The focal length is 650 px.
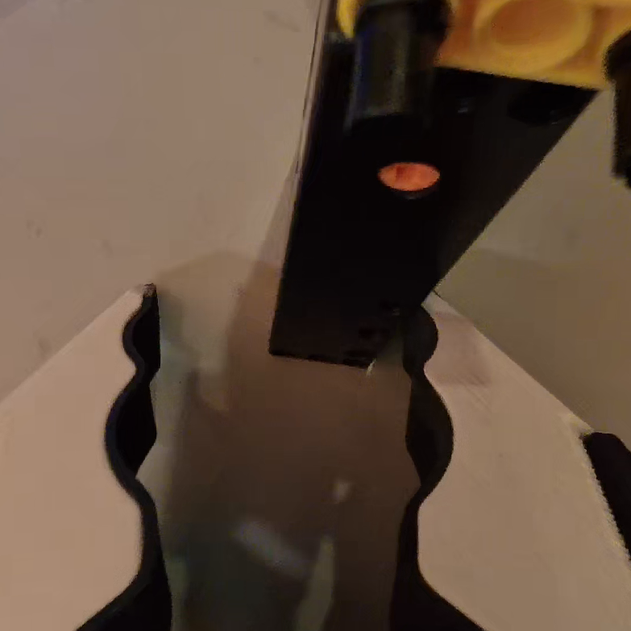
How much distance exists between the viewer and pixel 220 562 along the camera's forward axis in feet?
0.450

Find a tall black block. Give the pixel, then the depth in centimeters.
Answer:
(384, 203), 8.3 centimeters

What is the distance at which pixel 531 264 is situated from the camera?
16.8 cm

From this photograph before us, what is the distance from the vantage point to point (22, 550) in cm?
7.1

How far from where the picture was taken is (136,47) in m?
0.175

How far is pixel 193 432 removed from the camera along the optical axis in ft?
0.477

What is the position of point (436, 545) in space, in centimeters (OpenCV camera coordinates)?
(1.4, 2.7, 7.5)

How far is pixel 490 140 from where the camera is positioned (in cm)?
6.9

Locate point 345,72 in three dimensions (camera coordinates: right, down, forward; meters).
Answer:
(0.003, -0.022, 0.062)

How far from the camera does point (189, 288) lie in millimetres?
156

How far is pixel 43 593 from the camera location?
67mm
